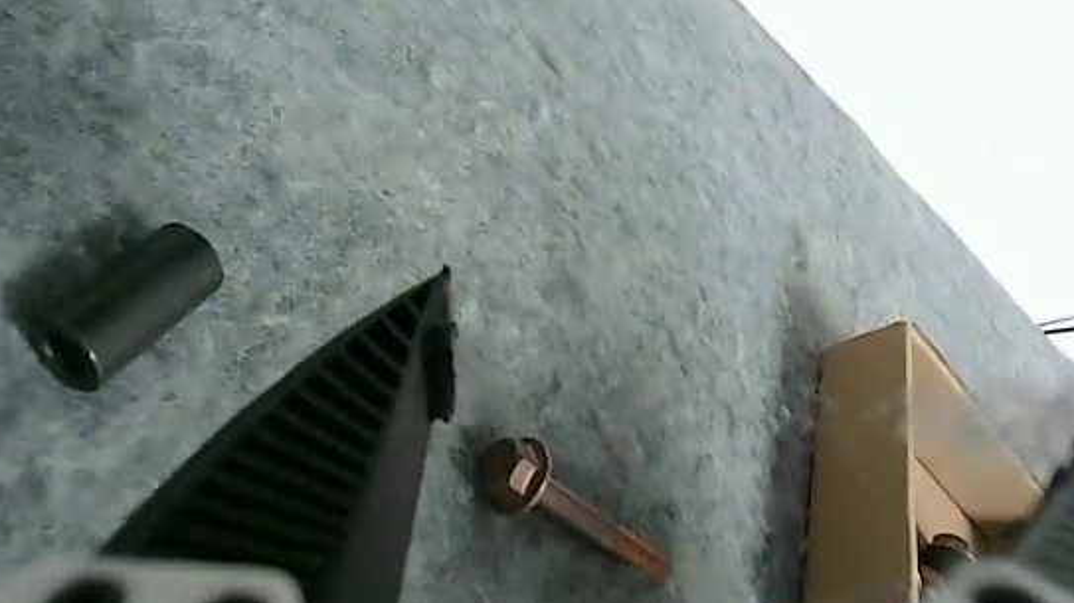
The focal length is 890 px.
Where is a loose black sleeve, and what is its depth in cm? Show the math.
Position in the image: (121, 301)
Edge pixels: (100, 264), (153, 343)
Apparent size = sqrt((153 - 100)^2 + (343 - 264)^2) = 95 px
True size ≈ 1.8 cm
Distance = focal length * true size / apparent size = 890 * 1.8 / 95 = 16.9 cm
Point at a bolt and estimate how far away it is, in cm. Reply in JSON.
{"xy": [566, 499], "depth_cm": 23.1}
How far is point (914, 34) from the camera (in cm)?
49.0
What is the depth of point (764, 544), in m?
0.300
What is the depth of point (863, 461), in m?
0.328
